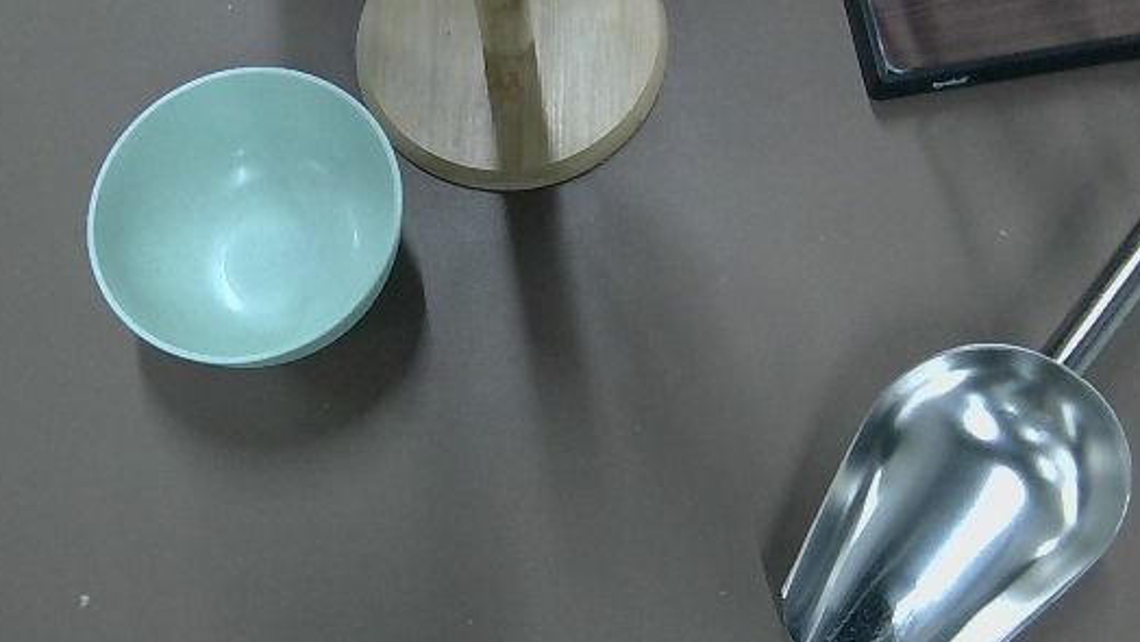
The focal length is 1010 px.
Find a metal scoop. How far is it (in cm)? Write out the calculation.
Pixel: (960, 525)
Edges: (938, 355), (1112, 543)
Span in pixels = sqrt((1112 - 938)^2 + (543 - 355)^2) = 256 px
True span ≈ 9.3 cm
Distance = focal length * true span / span in pixels = 1010 * 9.3 / 256 = 36.7 cm
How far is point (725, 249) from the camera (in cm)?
45.7
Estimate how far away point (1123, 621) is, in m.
0.402
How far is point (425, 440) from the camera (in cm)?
44.6
